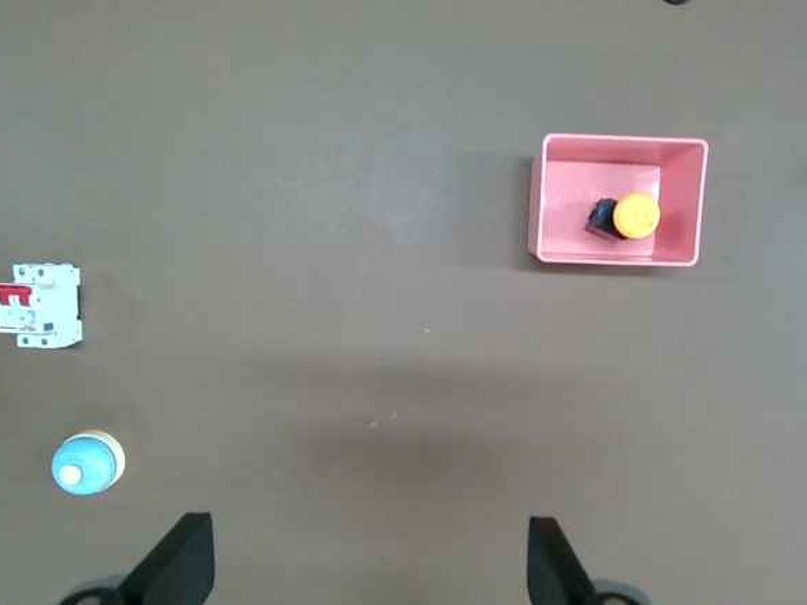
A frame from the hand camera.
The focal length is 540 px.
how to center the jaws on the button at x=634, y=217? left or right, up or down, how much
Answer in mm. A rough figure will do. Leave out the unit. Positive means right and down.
(+203, -125)
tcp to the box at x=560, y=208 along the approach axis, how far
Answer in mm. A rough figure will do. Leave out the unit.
387
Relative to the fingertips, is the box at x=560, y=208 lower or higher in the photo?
higher
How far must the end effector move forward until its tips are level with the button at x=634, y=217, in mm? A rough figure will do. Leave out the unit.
305
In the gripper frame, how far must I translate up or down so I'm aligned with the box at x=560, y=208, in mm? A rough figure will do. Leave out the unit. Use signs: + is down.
-142
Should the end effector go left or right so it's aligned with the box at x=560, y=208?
right
